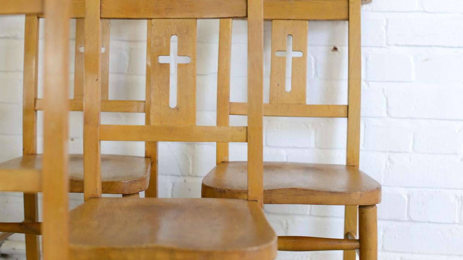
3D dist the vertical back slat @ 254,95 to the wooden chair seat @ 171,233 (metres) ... 0.3
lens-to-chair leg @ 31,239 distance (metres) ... 1.6
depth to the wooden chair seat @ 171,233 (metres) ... 1.1
